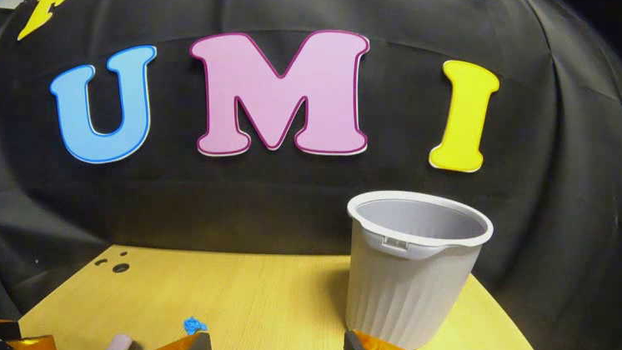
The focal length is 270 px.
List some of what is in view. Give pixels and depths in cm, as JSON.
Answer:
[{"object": "bin", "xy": [412, 270], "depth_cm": 29.5}]

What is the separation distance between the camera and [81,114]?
1.543 ft

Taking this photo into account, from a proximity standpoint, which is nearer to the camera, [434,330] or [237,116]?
[434,330]

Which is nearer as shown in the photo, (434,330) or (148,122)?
(434,330)

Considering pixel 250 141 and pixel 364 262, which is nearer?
pixel 364 262

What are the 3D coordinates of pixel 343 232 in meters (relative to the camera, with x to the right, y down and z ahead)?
(0.082, 0.154, 0.631)

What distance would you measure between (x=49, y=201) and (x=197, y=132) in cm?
57.3

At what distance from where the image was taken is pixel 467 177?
58.6cm

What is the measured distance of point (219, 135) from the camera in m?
0.533

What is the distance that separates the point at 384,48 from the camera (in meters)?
0.495

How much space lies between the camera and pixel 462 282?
309 mm

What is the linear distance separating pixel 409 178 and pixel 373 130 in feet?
0.499

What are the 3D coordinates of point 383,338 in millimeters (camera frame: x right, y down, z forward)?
(128, 283, 337)

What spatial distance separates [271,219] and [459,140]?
49.7cm

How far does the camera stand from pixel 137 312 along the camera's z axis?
1.287 feet

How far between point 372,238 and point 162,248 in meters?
0.605

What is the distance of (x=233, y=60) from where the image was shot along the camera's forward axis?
483 mm

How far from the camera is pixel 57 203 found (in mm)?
531
